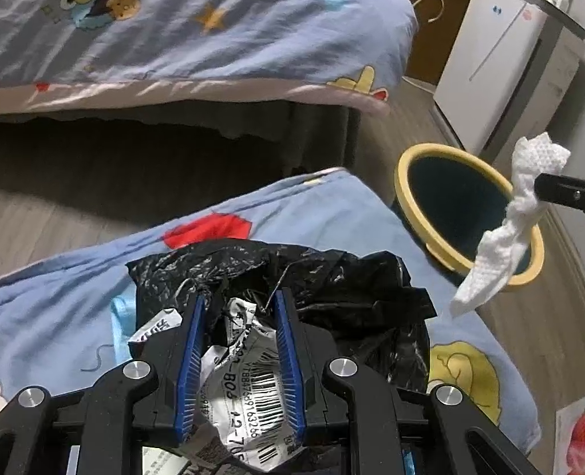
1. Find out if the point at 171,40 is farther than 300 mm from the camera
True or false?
True.
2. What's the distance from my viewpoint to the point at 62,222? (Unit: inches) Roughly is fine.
22 in.
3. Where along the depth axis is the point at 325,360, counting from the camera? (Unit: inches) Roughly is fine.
3 in.
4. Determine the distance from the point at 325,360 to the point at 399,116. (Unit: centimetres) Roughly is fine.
120 cm.
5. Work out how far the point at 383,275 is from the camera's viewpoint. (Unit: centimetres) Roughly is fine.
15 cm.
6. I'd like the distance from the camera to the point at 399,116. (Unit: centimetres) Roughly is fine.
113 cm.
